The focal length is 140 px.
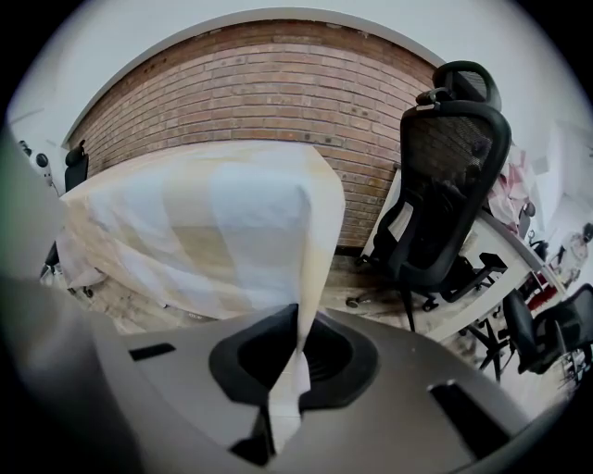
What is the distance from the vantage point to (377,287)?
905mm

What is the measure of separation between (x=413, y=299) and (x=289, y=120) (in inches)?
51.09

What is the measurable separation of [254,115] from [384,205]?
93.7cm

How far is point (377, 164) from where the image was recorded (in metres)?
0.697

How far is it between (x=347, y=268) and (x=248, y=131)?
3.672 feet

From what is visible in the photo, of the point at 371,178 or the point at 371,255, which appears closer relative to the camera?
the point at 371,178

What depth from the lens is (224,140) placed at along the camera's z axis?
63.7 cm

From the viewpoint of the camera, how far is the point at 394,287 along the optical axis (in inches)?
35.30

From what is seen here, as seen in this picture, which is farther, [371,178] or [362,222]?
[362,222]

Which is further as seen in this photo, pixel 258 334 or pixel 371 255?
pixel 371 255

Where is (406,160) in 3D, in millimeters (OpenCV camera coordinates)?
(485, -345, 484)

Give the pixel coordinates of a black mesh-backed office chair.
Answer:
(446, 184)

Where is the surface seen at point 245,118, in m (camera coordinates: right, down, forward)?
(-0.277, -0.623, 0.575)

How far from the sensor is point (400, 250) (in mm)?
504

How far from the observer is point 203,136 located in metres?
0.612

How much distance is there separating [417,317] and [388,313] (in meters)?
0.186

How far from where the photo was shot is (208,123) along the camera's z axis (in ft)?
1.876

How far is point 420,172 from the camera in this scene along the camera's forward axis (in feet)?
1.349
